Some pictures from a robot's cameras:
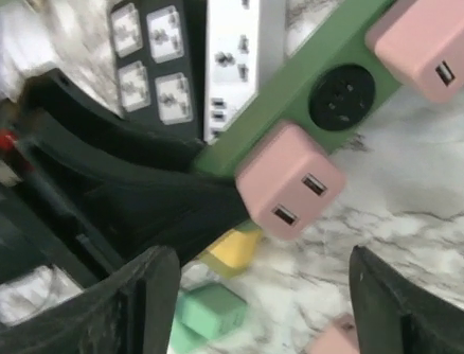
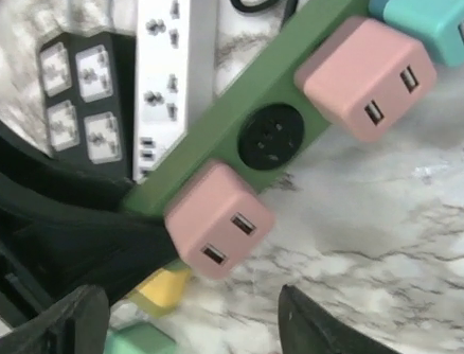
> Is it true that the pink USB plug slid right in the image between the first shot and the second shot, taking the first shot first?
No
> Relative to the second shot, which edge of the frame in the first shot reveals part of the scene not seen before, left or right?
Left
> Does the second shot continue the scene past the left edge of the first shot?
No
